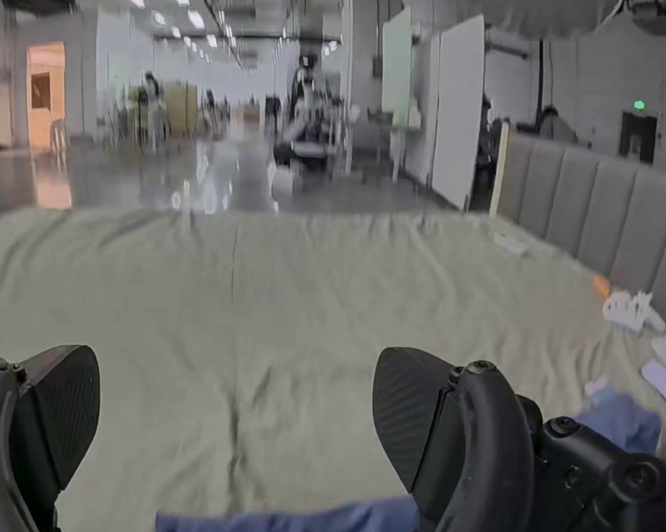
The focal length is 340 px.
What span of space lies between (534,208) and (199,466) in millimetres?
1299

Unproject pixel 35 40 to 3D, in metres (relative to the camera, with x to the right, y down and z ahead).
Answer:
(-5.895, -4.493, 3.903)

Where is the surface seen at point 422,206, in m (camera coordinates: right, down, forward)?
(0.888, -0.538, 3.261)

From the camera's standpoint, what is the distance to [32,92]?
436.0cm

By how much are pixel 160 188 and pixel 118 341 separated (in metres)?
3.152

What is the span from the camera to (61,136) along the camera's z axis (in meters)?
4.509

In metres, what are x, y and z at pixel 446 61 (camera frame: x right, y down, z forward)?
(1.307, -2.000, 3.043)

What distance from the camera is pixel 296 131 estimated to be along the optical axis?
4.079 metres

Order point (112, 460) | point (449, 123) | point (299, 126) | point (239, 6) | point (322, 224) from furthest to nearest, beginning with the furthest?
point (239, 6), point (299, 126), point (449, 123), point (322, 224), point (112, 460)

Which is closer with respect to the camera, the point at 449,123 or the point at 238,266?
the point at 238,266

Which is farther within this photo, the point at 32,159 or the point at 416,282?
the point at 32,159

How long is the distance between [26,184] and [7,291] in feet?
11.996

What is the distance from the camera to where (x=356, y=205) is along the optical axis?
3119 mm

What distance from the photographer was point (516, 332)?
65.9cm

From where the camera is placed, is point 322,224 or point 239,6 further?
point 239,6

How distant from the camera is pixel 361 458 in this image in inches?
15.30

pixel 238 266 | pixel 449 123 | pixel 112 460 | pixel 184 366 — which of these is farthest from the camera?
pixel 449 123

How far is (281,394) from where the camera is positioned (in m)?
0.464

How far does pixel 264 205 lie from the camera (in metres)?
2.901

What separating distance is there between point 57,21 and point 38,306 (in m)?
7.694

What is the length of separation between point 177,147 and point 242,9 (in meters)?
3.877

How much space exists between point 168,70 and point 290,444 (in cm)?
767.8

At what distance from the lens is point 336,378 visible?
0.509 metres
